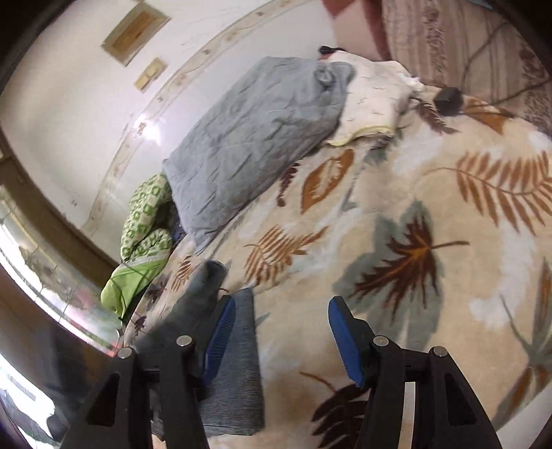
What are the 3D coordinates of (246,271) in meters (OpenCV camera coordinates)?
(-0.058, 0.048, 0.367)

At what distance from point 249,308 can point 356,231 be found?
17.2cm

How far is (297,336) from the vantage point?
0.207 meters

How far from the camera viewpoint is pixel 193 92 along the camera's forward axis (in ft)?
2.307

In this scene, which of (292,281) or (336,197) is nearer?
(292,281)

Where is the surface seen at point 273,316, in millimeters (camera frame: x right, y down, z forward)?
(-7, 89, 250)

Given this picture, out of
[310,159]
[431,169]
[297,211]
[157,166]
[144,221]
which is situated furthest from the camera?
[157,166]

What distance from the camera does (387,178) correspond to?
262 mm

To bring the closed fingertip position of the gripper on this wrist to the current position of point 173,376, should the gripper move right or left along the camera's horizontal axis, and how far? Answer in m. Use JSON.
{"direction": "left", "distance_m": 0.037}

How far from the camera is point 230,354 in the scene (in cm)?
22.9

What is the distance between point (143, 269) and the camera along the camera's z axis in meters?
0.646

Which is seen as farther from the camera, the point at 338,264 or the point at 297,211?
the point at 297,211

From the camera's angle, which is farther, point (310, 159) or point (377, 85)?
point (310, 159)

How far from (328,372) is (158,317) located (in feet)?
1.806

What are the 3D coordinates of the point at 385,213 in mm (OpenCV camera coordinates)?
(125, -36, 226)

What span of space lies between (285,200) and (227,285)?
207 millimetres

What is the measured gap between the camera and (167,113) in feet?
2.423

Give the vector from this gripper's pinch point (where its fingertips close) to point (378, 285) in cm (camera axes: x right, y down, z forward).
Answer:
(9.2, 0.3, 5.3)

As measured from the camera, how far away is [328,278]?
22.6cm

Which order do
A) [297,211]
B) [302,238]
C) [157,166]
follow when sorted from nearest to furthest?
1. [302,238]
2. [297,211]
3. [157,166]

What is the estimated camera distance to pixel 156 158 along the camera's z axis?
861 mm

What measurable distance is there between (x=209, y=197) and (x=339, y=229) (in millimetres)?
397

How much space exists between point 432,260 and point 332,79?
1.388 feet

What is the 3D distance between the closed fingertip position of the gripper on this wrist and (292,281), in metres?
0.135

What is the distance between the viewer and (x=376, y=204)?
230 millimetres

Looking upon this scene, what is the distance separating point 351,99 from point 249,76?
340 mm

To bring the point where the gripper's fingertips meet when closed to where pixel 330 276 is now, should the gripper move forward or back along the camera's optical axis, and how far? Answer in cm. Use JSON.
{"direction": "forward", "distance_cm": 9.6}
